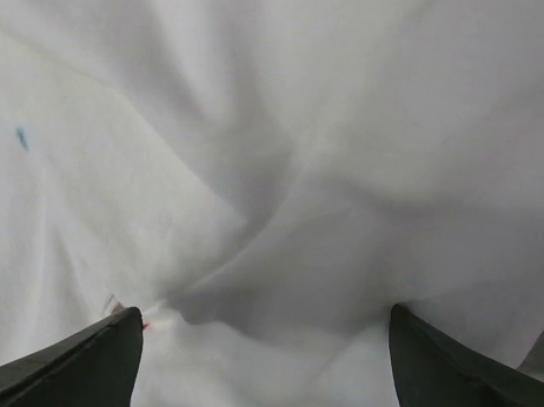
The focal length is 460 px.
<question>Current distance from fingertips to the cloth seen at column 261, row 165, in m? A rough figure will do. Just the number.</question>
<answer>0.05</answer>
